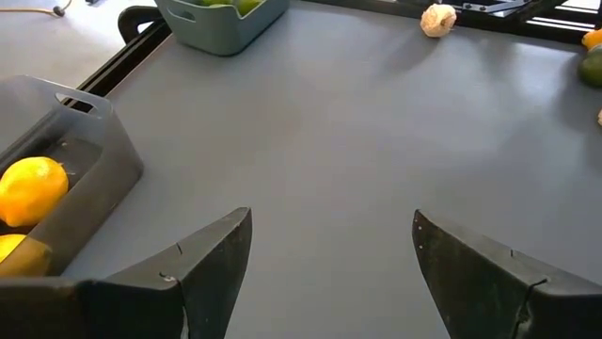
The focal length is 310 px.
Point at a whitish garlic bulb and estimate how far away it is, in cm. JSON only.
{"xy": [437, 20], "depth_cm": 41.9}
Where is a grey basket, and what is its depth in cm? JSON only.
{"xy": [210, 28], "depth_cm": 39.5}
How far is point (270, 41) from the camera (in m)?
0.458
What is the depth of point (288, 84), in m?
0.402
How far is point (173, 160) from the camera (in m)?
0.337
